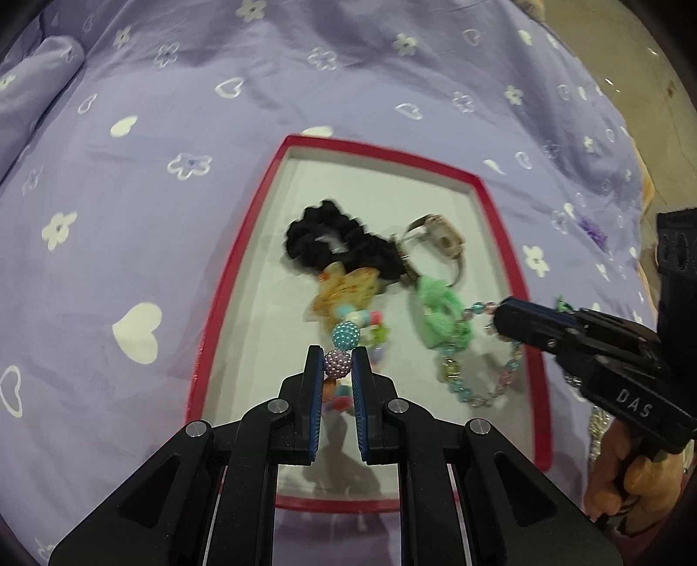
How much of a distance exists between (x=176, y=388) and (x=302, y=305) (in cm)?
9.4

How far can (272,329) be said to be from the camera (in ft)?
0.52

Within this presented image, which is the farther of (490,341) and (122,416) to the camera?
(490,341)

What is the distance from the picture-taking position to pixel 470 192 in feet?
0.87

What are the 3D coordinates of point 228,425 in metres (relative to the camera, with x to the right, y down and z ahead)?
(-0.035, 0.045, 0.073)

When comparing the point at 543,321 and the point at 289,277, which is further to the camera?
the point at 289,277

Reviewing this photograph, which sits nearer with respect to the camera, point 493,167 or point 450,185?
point 450,185

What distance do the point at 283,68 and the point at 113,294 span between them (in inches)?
13.01

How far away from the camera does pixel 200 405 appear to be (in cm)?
11.2

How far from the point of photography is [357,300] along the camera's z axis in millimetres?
152

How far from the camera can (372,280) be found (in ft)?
0.52

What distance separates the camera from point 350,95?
0.948 feet

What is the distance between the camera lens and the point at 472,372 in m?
0.16

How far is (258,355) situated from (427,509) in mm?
126

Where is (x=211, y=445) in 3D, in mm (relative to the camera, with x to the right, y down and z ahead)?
(-37, 47, 63)

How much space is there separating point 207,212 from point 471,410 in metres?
0.23

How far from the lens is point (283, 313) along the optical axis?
0.17 meters

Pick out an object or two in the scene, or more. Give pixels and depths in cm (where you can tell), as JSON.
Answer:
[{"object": "colourful chunky bead bracelet", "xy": [346, 335]}, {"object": "black scrunchie", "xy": [336, 244], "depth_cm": 18.7}, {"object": "gold watch", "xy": [440, 237], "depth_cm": 20.7}, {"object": "pastel glass bead bracelet", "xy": [479, 370]}, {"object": "red-rimmed white tray", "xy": [482, 186], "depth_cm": 24.3}, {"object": "green hair tie", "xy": [440, 314]}]
